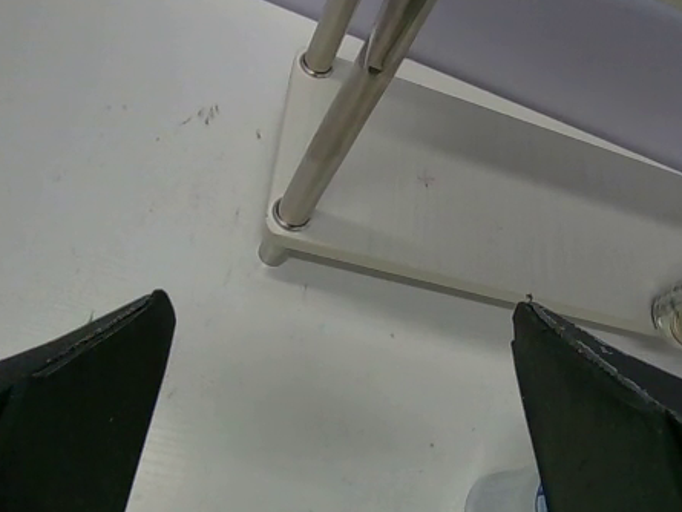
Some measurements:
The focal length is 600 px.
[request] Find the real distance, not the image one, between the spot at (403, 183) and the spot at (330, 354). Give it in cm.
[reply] 15.5 centimeters.
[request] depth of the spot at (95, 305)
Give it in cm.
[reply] 44.6 centimeters.
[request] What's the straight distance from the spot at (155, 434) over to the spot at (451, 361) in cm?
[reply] 24.8 centimeters.
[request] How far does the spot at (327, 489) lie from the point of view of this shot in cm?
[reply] 44.2 centimeters.
